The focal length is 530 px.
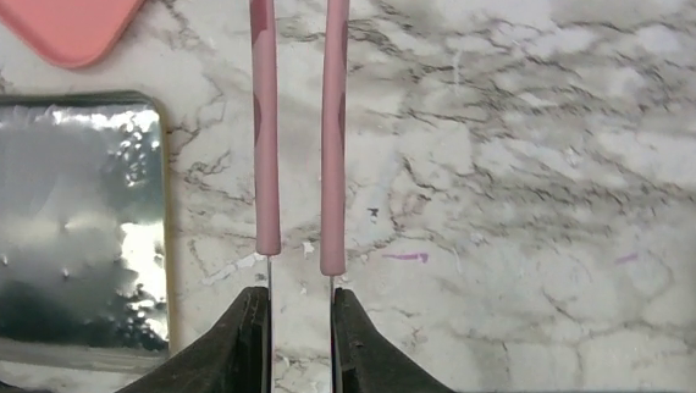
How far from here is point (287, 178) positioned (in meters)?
0.33

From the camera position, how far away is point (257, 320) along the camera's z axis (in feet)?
0.37

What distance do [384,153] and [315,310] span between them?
4.21 inches

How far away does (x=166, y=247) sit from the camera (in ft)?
1.10

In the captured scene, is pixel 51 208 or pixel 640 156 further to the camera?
pixel 51 208

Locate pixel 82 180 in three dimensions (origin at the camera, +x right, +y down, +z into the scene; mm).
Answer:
(-175, -11, 342)

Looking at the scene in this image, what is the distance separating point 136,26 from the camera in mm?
329

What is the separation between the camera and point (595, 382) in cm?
31.1

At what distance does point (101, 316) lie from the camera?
35.1cm

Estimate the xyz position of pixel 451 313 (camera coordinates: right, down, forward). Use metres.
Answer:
(0.062, 0.071, 0.319)

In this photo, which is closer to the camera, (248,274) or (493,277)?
(493,277)

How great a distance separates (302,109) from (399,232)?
94 millimetres

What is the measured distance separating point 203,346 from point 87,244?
289 mm

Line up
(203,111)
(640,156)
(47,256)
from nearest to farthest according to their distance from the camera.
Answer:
(640,156)
(203,111)
(47,256)

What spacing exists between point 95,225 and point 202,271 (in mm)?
79

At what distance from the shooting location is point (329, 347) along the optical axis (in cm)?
33.2

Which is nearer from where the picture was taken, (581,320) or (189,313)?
(581,320)

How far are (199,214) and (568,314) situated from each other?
232mm

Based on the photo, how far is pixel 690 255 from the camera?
0.30 metres

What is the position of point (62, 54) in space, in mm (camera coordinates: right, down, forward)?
(-183, -91, 335)

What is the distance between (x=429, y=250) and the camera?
31.8 cm

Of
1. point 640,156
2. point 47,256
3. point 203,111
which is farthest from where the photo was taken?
point 47,256

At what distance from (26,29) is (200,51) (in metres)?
0.12
